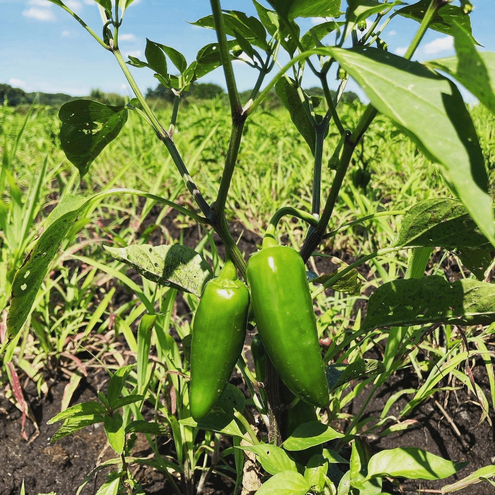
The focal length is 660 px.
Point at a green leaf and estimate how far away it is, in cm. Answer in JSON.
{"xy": [50, 248], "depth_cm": 32.7}
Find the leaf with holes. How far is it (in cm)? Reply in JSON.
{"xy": [167, 265], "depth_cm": 38.6}
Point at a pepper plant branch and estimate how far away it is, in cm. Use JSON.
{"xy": [164, 137], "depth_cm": 35.0}
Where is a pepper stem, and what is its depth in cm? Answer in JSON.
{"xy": [276, 219], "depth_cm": 34.0}
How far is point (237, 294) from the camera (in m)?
0.33
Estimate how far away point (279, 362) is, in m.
0.32
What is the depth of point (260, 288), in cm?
32.2
